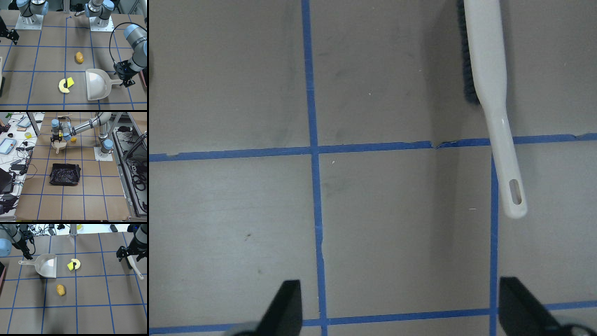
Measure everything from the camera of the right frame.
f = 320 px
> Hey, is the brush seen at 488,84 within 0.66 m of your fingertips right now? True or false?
true
